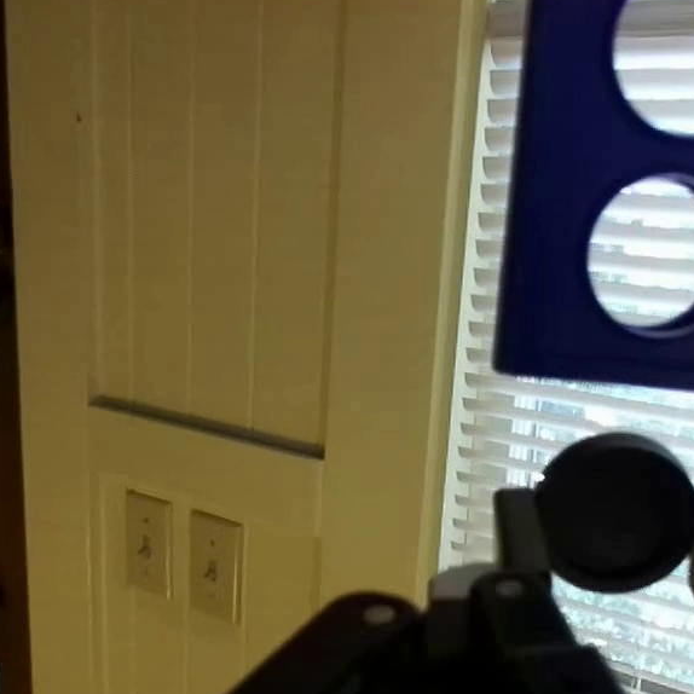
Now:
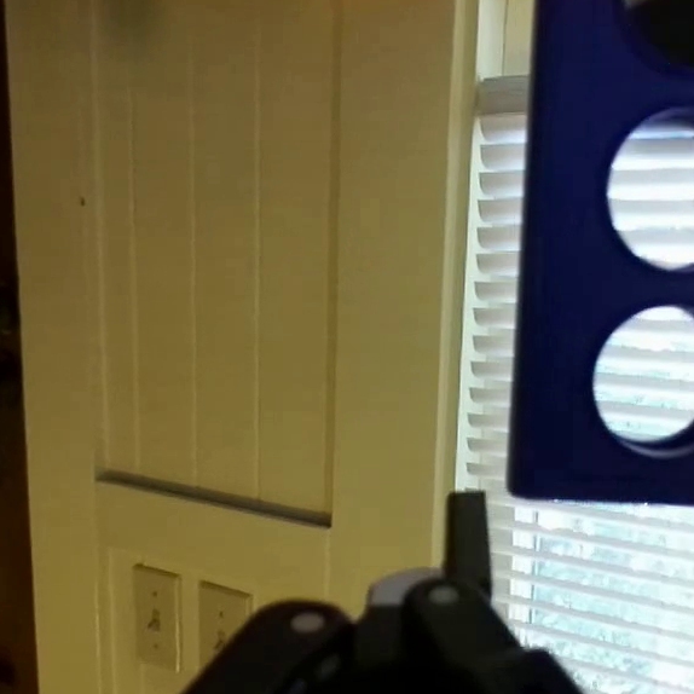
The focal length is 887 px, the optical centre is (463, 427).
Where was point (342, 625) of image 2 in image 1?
on the gripper
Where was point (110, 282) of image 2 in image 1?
[105, 202]
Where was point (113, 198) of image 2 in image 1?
[109, 116]
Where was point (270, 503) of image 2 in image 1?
[262, 433]
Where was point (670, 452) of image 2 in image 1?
[667, 333]
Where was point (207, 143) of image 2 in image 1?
[207, 60]
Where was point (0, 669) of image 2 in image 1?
out of view
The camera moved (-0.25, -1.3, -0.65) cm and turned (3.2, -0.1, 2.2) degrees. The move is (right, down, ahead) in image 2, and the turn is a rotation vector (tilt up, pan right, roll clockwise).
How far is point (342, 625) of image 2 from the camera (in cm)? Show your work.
Same point in image 1: it moves with the camera, so can't triangulate
Depth by eye ≈ 11.8 cm
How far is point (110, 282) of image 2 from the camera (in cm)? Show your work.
Same point in image 1: (105, 202)
Lens distortion: small
Corrected for the turn = (105, 202) rotated by (-3.2, 0.1, -2.2) degrees = (104, 268)
Parallax in y = 268 − 282 = -14 px
Pixels from centre = 268 − 427 = -159 px
Depth = (focal length × move down − pixels from centre × move ahead) ÷ parallax = (887 × (-1.3) − (-159) × (-0.65)) ÷ (-14) = (-1153.1 − 103.35) ÷ (-14) = -1256.45 ÷ (-14) = 89.7 cm
